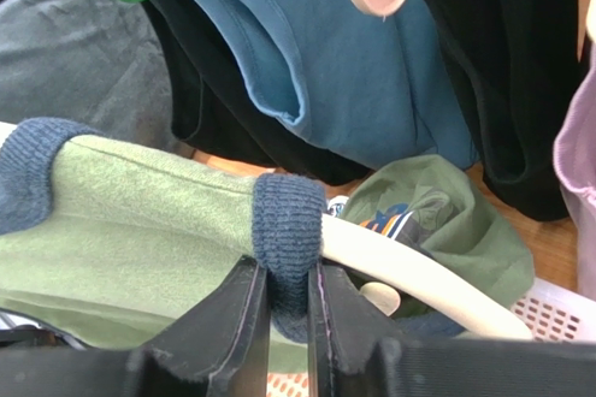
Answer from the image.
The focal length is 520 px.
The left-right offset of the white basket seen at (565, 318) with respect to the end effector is 223 mm right.
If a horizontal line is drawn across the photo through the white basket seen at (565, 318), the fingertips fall above it.
